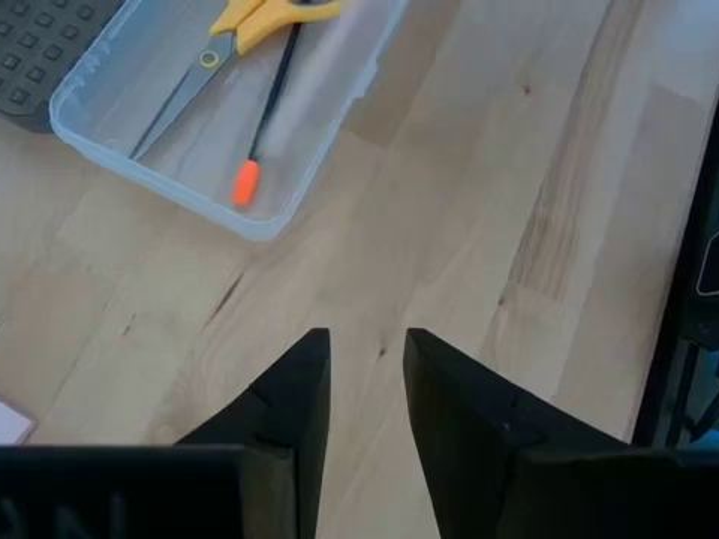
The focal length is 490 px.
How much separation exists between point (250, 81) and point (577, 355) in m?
0.257

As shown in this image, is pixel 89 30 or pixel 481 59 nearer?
pixel 89 30

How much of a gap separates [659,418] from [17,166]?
0.381 meters

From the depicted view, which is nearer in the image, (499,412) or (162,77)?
(499,412)

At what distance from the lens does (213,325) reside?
0.847ft

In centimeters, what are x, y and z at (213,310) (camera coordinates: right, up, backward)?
(-8.0, -2.3, -26.0)

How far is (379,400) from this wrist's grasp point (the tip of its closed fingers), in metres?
0.165

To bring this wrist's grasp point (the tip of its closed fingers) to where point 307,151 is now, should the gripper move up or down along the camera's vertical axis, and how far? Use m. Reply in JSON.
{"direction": "up", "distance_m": 0.090}

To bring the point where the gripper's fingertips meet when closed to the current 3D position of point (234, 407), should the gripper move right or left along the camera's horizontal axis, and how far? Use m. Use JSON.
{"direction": "left", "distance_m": 0.019}

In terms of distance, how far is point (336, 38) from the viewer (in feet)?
1.024

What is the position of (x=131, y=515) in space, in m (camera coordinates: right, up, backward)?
(-0.017, -0.018, -0.035)

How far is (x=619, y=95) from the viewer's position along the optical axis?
34.7cm

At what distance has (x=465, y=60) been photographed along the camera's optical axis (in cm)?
33.6

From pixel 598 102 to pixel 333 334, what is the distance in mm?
243

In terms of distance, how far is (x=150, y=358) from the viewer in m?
0.247

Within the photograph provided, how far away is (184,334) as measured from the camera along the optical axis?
0.832 ft

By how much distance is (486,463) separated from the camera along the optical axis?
6.7cm

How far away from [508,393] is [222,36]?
29.4 cm

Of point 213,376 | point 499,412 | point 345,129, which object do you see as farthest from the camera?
point 345,129

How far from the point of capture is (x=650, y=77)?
35.6 cm

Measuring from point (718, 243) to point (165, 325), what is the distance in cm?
30.8

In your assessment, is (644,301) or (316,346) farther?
(644,301)

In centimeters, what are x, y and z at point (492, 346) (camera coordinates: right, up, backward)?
(7.6, -4.5, -28.7)

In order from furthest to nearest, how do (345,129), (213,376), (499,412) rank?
1. (345,129)
2. (213,376)
3. (499,412)

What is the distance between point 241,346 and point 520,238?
181mm

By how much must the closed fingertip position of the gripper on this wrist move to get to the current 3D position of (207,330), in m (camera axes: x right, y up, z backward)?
(-0.084, -0.013, -0.147)

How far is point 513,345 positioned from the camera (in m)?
0.290
